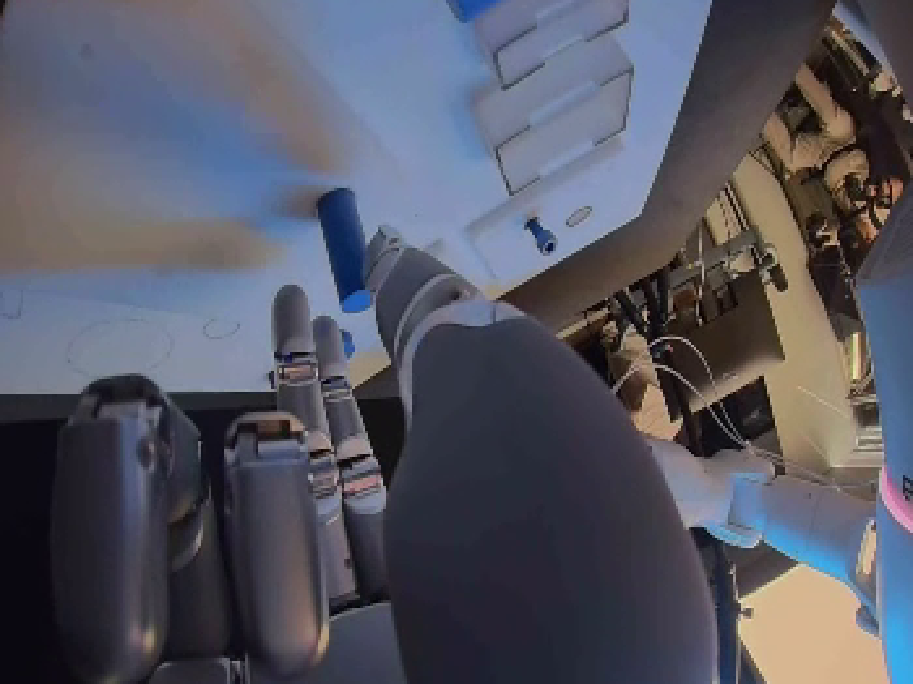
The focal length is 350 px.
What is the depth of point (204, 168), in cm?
10.1
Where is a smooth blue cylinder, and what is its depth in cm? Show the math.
Position in the image: (340, 212)
Opposite edges: (332, 190), (362, 309)
Size in the image = sqrt((362 - 332)^2 + (309 - 190)^2) = 123 px
Physical size: about 4.3 cm
Distance from the camera = focal length * physical size / size in the image = 350 * 4.3 / 123 = 12.2 cm
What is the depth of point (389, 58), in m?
0.098
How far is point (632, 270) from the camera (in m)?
0.520
